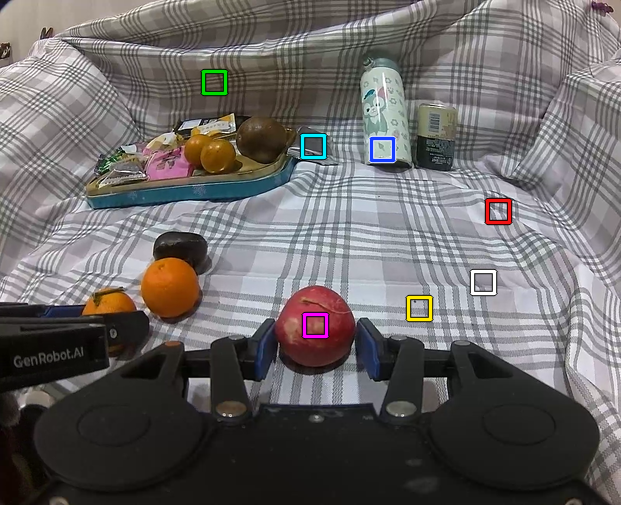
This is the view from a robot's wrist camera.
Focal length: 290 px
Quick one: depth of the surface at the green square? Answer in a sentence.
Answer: From the lens, the surface at the green square is about 15.7 inches away.
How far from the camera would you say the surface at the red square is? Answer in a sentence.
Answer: The distance from the camera to the surface at the red square is 10.6 inches.
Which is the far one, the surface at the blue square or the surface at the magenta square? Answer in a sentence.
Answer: Of the surface at the blue square and the surface at the magenta square, the more remote from the camera is the surface at the blue square.
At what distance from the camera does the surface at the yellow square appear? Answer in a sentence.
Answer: The picture puts the surface at the yellow square at a depth of 7.1 inches.
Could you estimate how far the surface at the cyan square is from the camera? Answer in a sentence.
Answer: The surface at the cyan square lies at roughly 14.3 inches from the camera.
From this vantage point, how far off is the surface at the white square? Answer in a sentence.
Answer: From where the picture was taken, the surface at the white square is about 7.6 inches away.
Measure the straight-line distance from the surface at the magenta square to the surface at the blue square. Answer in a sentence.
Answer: The actual distance between the surface at the magenta square and the surface at the blue square is close to 11.2 inches.
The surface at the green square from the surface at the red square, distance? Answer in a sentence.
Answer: The surface at the green square and the surface at the red square are 18.0 inches apart.
